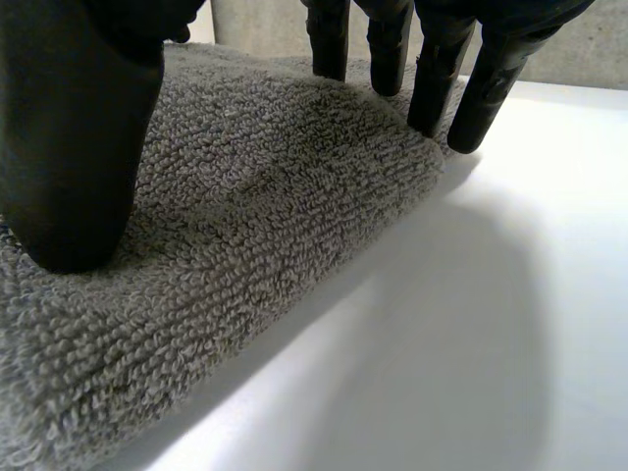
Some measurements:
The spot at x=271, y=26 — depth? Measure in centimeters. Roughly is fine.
Measured from the camera, the spot at x=271, y=26 is 74 cm away.
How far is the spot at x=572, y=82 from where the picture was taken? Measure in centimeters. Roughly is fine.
The spot at x=572, y=82 lies at roughly 50 cm from the camera.
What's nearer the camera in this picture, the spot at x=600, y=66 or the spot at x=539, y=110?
Measured from the camera, the closer of the spot at x=600, y=66 and the spot at x=539, y=110 is the spot at x=539, y=110.
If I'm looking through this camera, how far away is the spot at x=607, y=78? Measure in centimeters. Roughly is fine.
From where the picture was taken, the spot at x=607, y=78 is about 48 cm away.
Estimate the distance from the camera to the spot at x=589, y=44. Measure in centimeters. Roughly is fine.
Relative to the camera, the spot at x=589, y=44 sits at a depth of 48 cm.
